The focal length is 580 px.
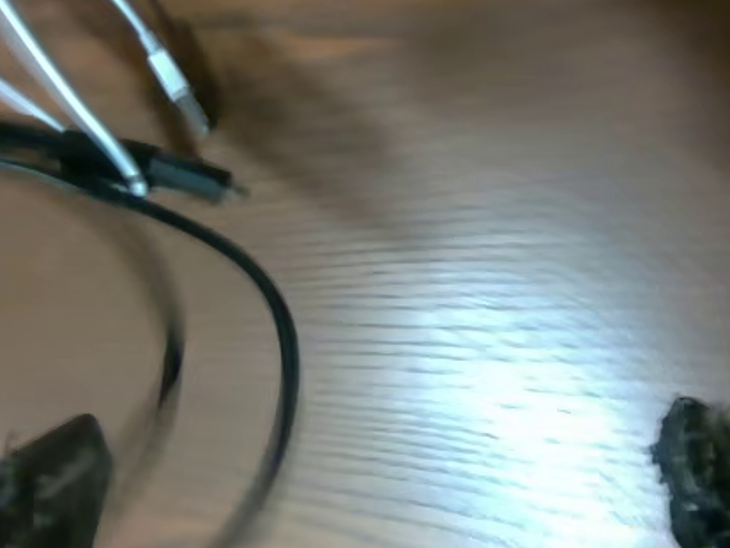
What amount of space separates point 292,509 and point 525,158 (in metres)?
0.16

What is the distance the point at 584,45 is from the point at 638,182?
0.119ft

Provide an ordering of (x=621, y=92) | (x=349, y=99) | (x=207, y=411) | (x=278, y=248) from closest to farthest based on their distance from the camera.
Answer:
1. (x=621, y=92)
2. (x=349, y=99)
3. (x=278, y=248)
4. (x=207, y=411)

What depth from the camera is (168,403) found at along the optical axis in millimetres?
237

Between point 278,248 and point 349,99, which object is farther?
point 278,248

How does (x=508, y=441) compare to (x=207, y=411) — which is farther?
(x=207, y=411)

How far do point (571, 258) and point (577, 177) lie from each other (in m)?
0.02

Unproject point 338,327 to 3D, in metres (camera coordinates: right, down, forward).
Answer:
(-0.009, 0.018, 0.192)

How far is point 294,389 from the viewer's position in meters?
0.21

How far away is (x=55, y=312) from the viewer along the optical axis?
24.7cm

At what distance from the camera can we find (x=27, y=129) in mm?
218

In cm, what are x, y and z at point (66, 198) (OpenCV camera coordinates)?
(-11.6, -2.9, 22.2)

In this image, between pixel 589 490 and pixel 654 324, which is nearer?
pixel 654 324

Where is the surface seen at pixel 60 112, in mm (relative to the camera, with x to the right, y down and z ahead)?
(-112, -59, 209)

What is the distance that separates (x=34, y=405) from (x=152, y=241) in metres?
0.13

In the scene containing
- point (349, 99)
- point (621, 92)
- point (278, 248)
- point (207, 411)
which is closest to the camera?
point (621, 92)

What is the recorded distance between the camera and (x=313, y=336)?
197mm

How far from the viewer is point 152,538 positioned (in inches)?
10.77

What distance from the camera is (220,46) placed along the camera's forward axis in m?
0.17

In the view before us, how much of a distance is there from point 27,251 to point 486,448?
7.90 inches

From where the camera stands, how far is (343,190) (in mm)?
174

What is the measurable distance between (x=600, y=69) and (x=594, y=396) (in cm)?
8.9

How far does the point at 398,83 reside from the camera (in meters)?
0.16
